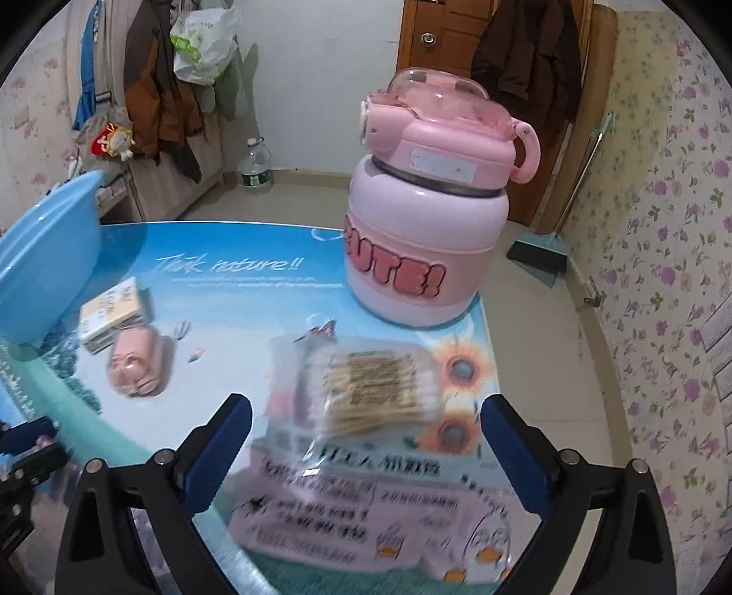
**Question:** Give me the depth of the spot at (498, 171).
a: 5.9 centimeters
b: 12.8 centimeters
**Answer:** b

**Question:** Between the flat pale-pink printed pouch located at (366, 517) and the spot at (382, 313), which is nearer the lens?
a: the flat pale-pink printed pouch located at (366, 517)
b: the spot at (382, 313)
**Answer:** a

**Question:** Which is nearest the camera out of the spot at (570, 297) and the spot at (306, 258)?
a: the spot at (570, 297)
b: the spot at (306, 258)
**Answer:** b

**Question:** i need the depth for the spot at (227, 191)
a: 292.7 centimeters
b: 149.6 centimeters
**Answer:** b

